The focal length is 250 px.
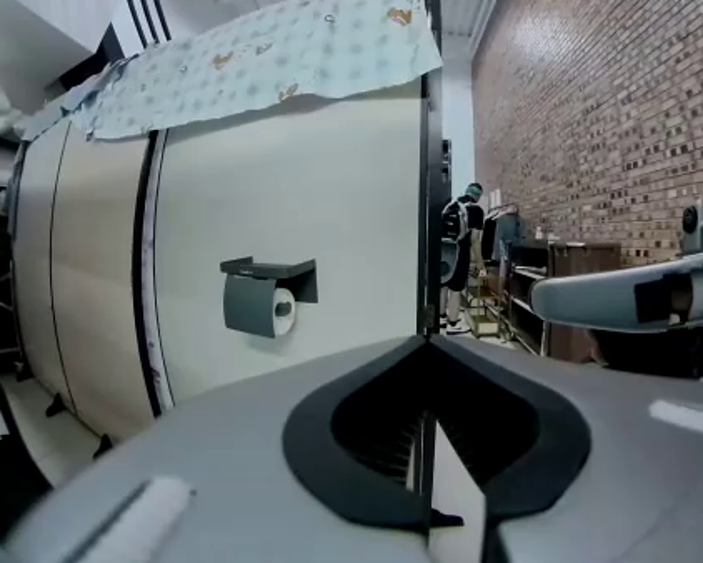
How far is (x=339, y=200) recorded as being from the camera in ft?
1.705

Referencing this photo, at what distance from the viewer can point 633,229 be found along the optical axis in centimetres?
101.2

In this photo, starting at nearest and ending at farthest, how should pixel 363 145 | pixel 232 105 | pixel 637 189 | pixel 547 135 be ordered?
pixel 363 145
pixel 232 105
pixel 637 189
pixel 547 135

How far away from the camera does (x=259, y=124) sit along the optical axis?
57.6cm

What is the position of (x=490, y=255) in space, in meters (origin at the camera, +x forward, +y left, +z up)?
(2.771, -1.689, 0.267)

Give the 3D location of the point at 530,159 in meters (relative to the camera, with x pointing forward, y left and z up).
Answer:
(2.258, -2.118, 1.424)

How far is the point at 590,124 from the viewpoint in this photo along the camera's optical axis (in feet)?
3.900

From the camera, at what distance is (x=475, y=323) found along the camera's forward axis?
8.241ft

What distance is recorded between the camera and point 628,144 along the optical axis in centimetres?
87.8

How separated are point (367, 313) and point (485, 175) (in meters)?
4.402

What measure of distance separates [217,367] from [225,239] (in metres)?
0.371

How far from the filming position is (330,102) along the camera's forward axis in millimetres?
494

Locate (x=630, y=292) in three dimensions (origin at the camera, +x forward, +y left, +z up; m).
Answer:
(0.073, -0.125, -0.014)

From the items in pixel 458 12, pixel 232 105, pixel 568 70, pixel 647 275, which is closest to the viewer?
pixel 647 275

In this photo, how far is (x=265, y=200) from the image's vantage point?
591 mm

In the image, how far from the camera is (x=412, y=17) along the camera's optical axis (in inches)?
14.43

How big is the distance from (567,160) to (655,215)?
1141 mm

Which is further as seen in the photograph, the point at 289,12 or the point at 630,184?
the point at 630,184

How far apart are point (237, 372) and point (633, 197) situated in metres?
2.334

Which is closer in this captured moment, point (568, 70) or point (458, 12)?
point (568, 70)

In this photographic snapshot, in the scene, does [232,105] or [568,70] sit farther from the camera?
[568,70]

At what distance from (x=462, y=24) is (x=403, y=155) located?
18.407 feet

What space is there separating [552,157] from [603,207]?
94.2cm
